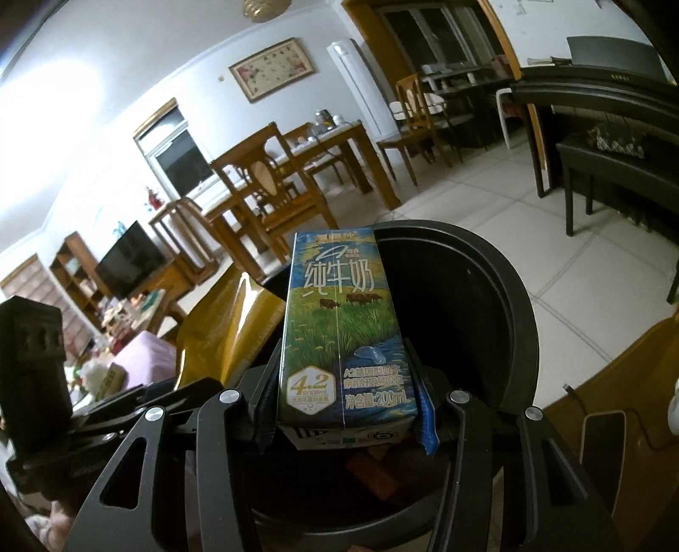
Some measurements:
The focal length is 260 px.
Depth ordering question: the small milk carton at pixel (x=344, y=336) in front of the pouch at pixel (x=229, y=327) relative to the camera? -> Yes
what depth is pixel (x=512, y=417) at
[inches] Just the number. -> 2.6
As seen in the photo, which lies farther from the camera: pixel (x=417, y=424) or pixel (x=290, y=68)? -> pixel (x=290, y=68)
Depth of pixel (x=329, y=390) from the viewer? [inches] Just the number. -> 3.3
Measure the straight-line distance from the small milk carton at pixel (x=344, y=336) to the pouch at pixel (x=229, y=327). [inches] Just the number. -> 3.5
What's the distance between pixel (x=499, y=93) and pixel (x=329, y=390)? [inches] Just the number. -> 110.4
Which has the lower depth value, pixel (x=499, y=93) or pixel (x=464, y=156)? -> pixel (x=499, y=93)
